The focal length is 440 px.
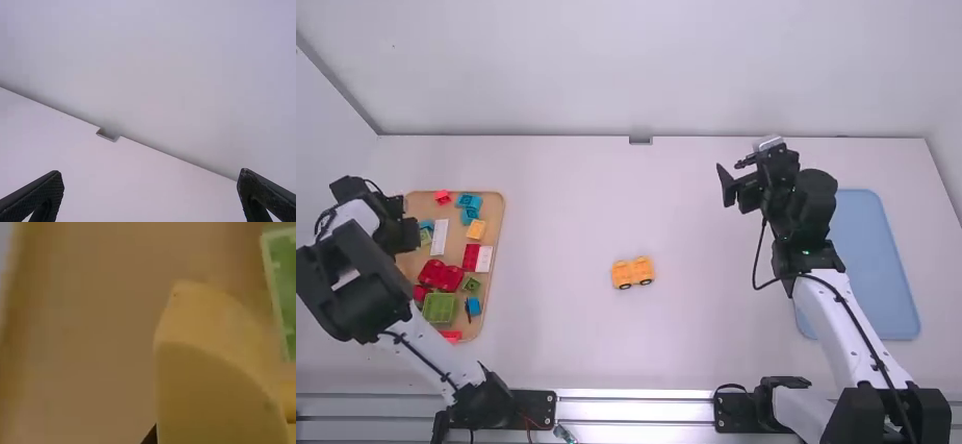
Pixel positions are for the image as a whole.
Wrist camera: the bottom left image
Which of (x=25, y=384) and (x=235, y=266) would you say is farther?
(x=25, y=384)

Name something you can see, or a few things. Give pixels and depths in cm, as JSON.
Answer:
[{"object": "yellow curved block", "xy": [217, 397], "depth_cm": 6.9}]

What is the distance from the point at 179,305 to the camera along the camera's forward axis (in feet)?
0.257

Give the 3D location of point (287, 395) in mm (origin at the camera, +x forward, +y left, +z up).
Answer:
(80, -25, -12)

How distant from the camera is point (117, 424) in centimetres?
15.3

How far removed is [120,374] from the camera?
147 mm

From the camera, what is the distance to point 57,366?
0.153 m

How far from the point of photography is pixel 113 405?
0.151 meters

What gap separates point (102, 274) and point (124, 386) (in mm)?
37

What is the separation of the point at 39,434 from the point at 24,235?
67 millimetres

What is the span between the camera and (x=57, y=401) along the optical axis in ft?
0.515

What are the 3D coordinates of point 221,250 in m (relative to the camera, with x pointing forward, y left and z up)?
(0.124, -0.021, 0.023)

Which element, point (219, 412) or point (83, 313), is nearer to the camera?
point (219, 412)

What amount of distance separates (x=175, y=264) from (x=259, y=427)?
70 millimetres

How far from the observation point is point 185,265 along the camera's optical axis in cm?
12.9

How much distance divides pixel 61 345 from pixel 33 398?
0.022 meters

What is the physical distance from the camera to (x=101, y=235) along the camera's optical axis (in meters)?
0.134

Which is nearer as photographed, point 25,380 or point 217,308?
point 217,308
